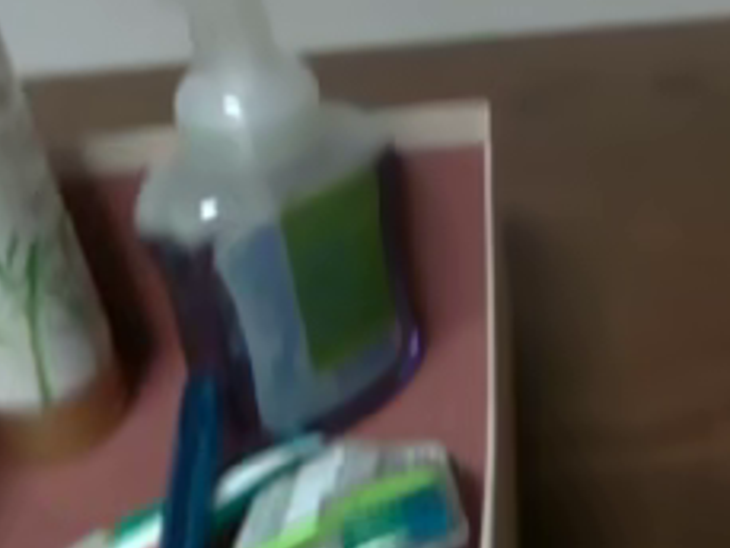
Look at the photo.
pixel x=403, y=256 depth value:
35 cm
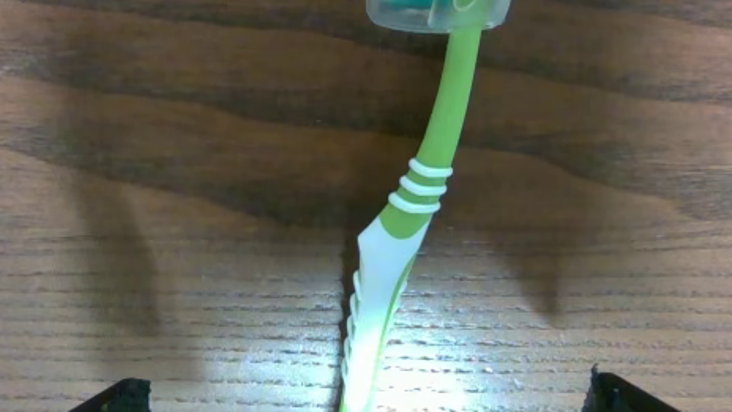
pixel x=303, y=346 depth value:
11 cm
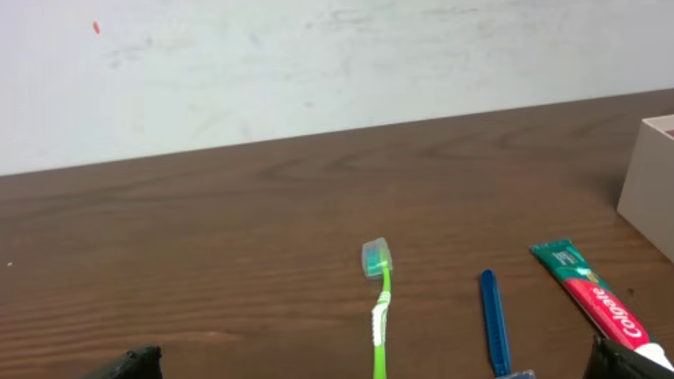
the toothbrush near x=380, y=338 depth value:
30 cm
